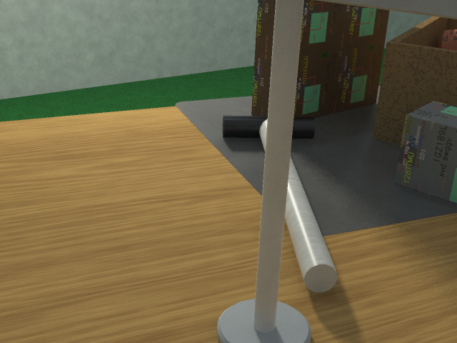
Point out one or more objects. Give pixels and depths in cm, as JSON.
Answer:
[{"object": "hammer", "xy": [297, 204], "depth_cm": 52.4}]

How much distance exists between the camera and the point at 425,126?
0.590 metres

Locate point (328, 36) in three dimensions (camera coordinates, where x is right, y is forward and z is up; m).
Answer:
(0.128, 0.774, 0.173)

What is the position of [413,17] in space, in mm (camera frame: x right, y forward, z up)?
(1431, 4674, 1193)

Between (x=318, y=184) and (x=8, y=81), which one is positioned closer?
(x=318, y=184)

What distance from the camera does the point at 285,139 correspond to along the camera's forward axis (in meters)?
0.339

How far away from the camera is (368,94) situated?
34.14 inches

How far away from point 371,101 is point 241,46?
306.5 centimetres

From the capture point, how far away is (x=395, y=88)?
0.716 meters

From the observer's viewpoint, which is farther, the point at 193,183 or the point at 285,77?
the point at 193,183

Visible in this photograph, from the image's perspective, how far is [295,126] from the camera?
28.51 inches

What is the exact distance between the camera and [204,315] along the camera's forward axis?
42.0 cm

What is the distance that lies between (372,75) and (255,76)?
0.182 metres

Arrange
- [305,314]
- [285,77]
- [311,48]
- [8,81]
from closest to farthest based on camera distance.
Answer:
[285,77] < [305,314] < [311,48] < [8,81]

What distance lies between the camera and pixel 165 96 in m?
3.287

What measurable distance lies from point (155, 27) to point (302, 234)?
3152 millimetres

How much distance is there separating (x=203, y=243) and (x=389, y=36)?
441.7cm

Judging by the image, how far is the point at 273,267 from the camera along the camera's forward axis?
0.373m
